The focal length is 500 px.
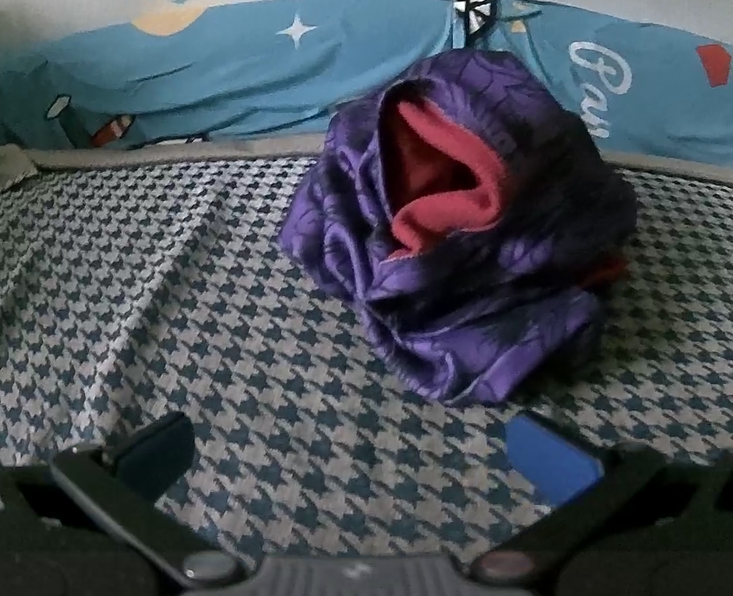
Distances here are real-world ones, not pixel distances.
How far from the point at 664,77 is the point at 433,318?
46.9cm

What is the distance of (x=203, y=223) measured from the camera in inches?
17.42

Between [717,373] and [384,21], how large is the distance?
1.607 ft

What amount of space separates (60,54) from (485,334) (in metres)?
0.667

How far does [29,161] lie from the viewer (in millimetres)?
551

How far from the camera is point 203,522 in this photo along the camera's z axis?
0.234 meters

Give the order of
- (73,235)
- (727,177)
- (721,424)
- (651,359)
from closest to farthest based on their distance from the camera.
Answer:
(721,424)
(651,359)
(73,235)
(727,177)

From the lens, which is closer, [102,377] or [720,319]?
[102,377]

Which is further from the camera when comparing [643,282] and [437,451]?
[643,282]

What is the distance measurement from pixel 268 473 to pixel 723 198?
55.4 centimetres

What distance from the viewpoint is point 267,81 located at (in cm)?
54.6

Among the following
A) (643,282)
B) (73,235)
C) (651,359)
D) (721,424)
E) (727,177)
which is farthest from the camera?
(727,177)

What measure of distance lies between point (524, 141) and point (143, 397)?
0.293 metres

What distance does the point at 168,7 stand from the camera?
57.7 cm

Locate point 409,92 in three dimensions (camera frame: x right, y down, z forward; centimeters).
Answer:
(2.7, -12.6, 28.9)

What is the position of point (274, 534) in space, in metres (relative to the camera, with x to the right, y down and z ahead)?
(-0.045, 0.119, 0.229)

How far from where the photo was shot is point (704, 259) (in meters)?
0.387

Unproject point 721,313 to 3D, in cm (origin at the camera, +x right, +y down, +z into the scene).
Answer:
(29.4, 1.3, 34.0)

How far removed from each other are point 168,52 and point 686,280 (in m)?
0.625

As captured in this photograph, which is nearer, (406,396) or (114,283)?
(406,396)

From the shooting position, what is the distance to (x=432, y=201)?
10.97 inches

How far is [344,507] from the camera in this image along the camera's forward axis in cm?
24.2

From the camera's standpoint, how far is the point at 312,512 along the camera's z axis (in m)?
0.240
